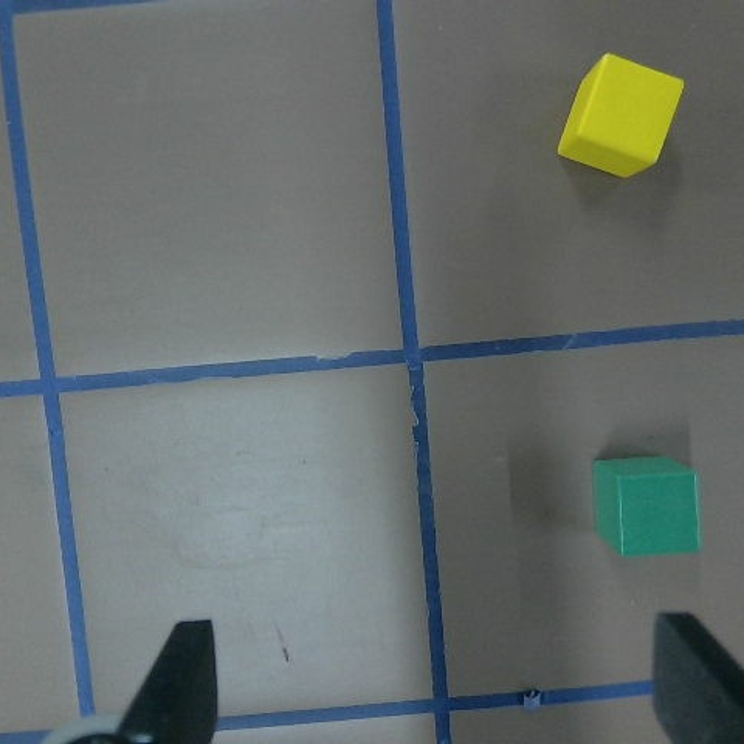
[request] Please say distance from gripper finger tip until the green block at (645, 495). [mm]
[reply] 310 millimeters.
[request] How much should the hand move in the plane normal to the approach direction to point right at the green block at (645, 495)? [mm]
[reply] Right 151 millimeters and down 44 millimeters.
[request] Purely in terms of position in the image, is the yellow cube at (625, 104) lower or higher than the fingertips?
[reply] Higher.
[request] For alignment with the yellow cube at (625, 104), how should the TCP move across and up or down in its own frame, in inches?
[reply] Right 5.2 inches and up 7.3 inches.
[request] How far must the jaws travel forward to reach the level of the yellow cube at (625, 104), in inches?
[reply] 10.7 inches.
